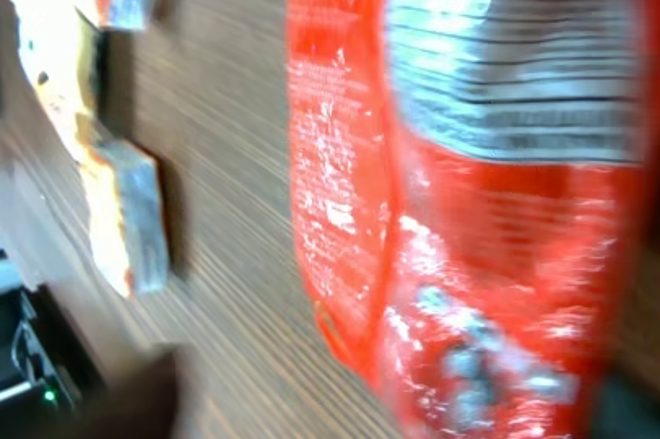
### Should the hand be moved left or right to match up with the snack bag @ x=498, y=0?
Right for the snack bag @ x=498, y=0.

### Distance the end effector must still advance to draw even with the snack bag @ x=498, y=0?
1.0 cm along the approach axis.

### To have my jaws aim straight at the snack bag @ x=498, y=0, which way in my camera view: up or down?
Should be up.

